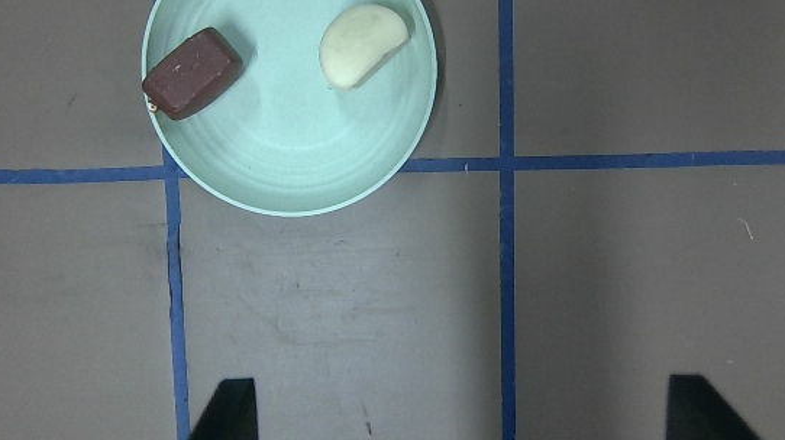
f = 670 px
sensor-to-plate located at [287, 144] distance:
47.5 cm
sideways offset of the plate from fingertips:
9.6 cm to the left
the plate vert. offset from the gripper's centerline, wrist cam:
3.0 cm up
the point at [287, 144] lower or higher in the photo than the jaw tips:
higher
